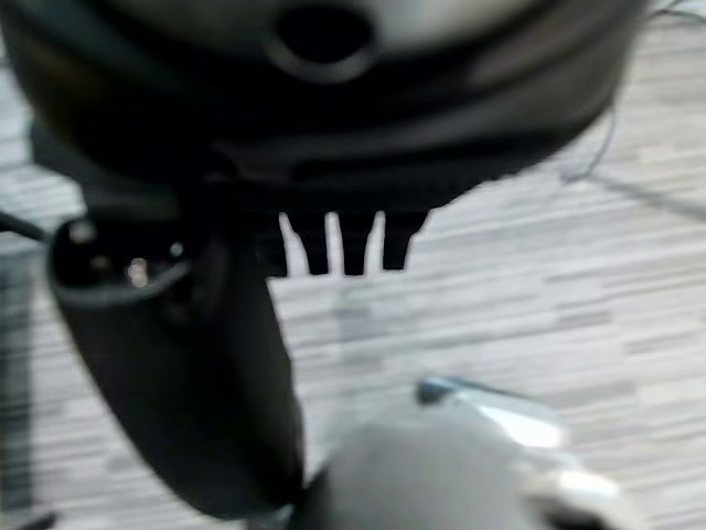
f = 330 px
What's the z-distance of the spot at (643, 32) from the camera (cm)? Use a full sentence.
Answer:
The estimated depth of the spot at (643, 32) from the camera is 62.9 cm.
How far into the scene is the spot at (367, 453), counting from the camera (cm)? Use a full sentence.
Answer:
The depth of the spot at (367, 453) is 10.8 cm.
Could you check which is nearer to the camera, the spot at (287, 371) or the spot at (190, 267)? Use a full sentence.
Answer:
Of the spot at (287, 371) and the spot at (190, 267), the shallower in depth is the spot at (190, 267).
